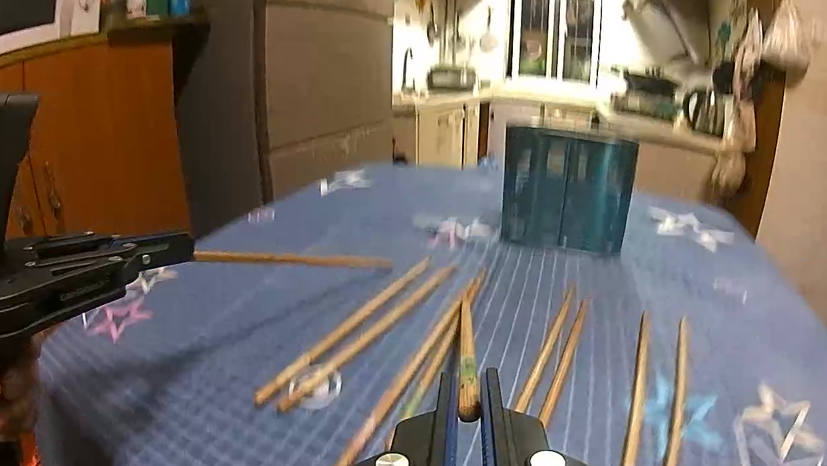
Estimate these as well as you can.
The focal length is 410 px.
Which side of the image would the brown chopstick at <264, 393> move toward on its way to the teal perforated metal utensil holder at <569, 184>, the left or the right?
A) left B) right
B
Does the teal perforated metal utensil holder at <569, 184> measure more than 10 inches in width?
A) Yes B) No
B
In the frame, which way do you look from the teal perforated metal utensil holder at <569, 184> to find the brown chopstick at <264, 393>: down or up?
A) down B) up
A
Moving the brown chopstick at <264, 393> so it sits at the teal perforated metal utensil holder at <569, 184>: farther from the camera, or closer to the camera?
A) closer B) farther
B
